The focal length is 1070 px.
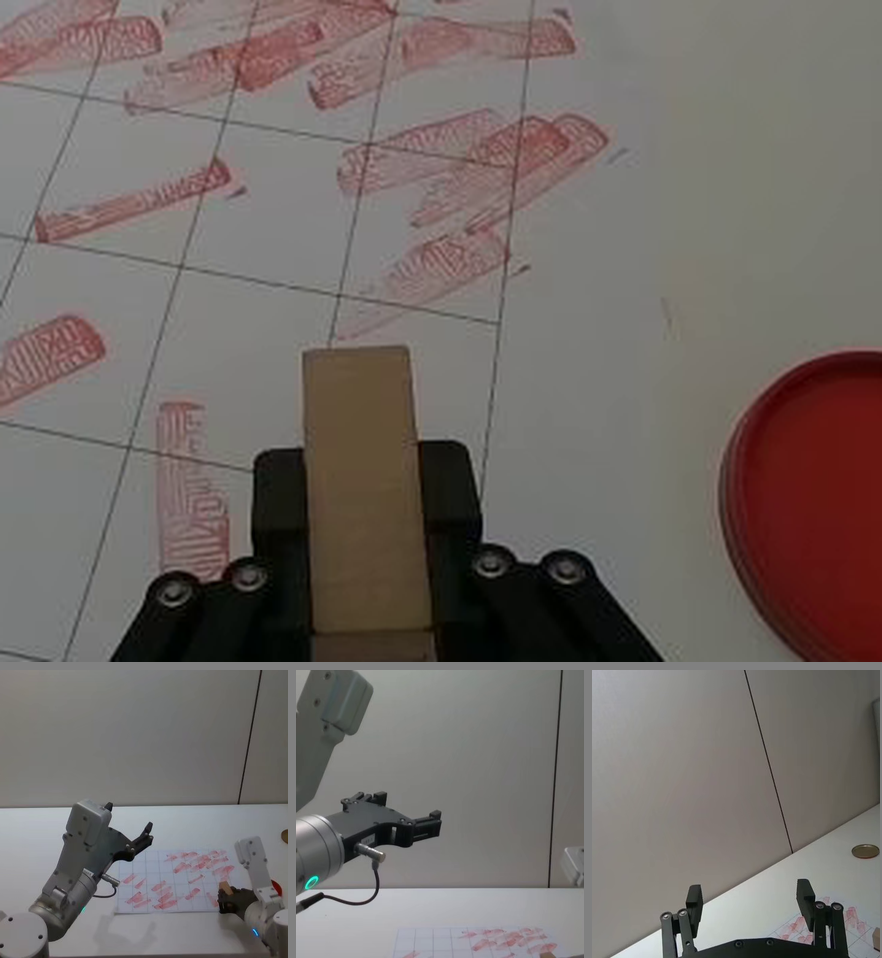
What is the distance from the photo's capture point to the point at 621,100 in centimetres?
24.4

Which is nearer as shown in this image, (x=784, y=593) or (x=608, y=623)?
(x=608, y=623)

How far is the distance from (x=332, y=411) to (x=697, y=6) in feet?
0.49

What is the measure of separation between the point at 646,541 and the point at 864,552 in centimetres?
3.9

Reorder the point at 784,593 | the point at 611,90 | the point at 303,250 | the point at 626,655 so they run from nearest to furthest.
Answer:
the point at 626,655 < the point at 784,593 < the point at 303,250 < the point at 611,90

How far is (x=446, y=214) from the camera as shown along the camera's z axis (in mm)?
226

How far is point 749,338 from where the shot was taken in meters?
0.22

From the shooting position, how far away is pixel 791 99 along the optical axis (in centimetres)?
25.0

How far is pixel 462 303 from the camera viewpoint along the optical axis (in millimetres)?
218

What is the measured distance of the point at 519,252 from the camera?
0.22 meters

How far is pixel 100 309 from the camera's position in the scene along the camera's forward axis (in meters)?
0.21

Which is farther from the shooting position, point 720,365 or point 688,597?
point 720,365

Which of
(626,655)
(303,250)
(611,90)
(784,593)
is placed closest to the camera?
(626,655)

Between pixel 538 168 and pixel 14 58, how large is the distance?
121mm

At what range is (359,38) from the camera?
24.3 centimetres

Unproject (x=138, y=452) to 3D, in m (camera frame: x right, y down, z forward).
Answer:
(-0.056, 0.022, 0.197)

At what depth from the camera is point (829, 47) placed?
25.8 centimetres

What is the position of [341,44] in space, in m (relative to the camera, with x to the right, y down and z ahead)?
(-0.023, -0.067, 0.241)

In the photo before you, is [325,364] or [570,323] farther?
[570,323]

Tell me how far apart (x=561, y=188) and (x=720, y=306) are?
0.04 m

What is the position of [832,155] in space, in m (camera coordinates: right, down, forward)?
(0.087, -0.040, 0.245)

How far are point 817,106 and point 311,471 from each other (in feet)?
0.50

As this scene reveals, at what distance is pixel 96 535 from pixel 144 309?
1.78 inches
